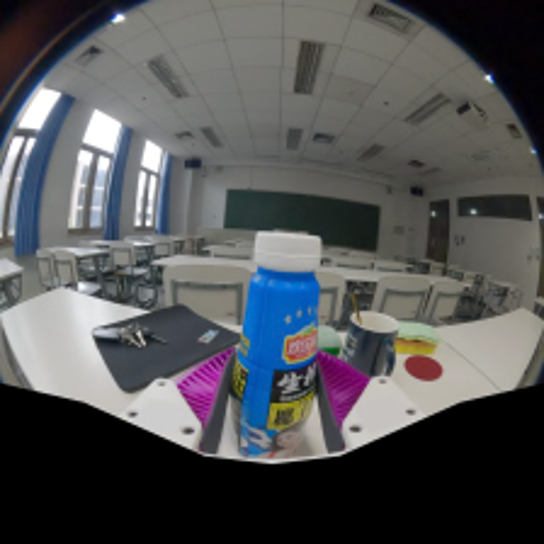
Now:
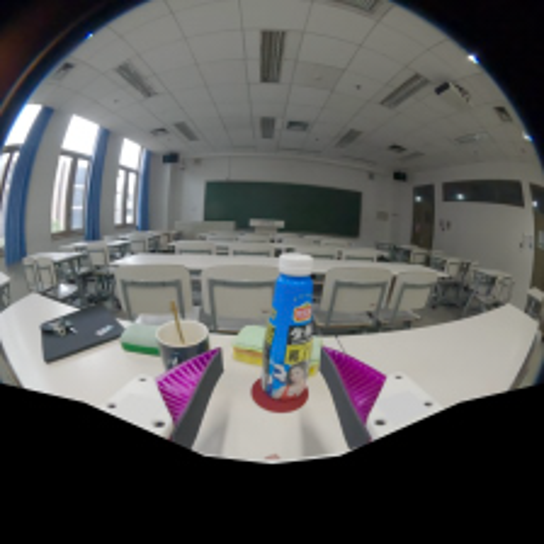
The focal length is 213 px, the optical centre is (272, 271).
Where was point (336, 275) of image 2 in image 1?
[387, 284]
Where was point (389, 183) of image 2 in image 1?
[407, 197]
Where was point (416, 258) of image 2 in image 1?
[435, 272]
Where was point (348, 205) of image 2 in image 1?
[367, 218]
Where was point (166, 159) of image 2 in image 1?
[188, 164]
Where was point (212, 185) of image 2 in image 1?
[233, 193]
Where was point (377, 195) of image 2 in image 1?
[395, 209]
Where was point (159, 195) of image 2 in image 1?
[179, 200]
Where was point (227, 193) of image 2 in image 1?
[248, 202]
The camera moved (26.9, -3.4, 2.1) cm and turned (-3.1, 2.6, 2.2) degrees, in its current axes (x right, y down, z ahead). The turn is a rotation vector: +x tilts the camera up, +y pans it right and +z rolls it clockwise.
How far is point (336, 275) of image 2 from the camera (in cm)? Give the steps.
Match in image 1: (387, 284)
Lens distortion: too large to triangulate
Depth ≈ 110.9 cm
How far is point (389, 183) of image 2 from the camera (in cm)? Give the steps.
Match in image 1: (407, 197)
Lens distortion: too large to triangulate
Depth ≈ 580.6 cm
